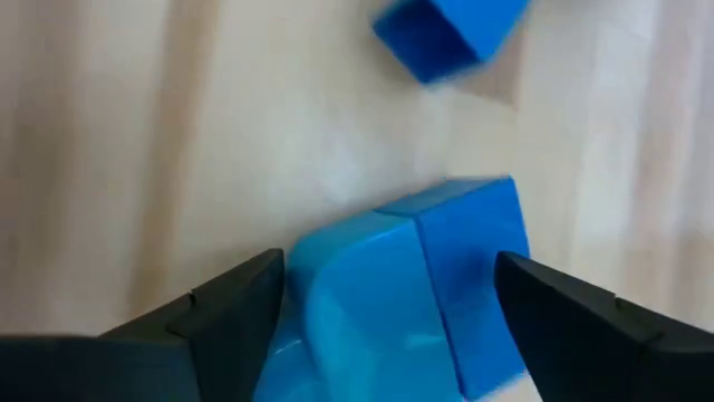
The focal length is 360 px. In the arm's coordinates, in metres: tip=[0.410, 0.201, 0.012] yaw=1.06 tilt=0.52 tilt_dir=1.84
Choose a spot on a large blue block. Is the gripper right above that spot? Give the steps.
Large blue block: pixel (444, 35)
Where the gripper would land: (392, 265)
Offset right in the image ≈ 0.013 m
Offset up in the image ≈ 0.068 m
Image right, in the arm's axes = (cos(yaw), sin(yaw)) = (cos(1.06), sin(1.06)) = (0.489, 0.872)
Image up, in the arm's axes = (-sin(yaw), cos(yaw)) = (-0.872, 0.489)
Move = offset right * image right + offset up * image up = 0.013 * (0.489, 0.872) + 0.068 * (-0.872, 0.489) = (-0.053, 0.045) m
Goal = tip + move = (0.410, 0.201) + (-0.053, 0.045) = (0.357, 0.246) m
Length of the move = sqrt((-0.053)^2 + 0.045^2) = 0.070 m
Lined up (within 0.02 m)? 0.070 >= 0.02, so no
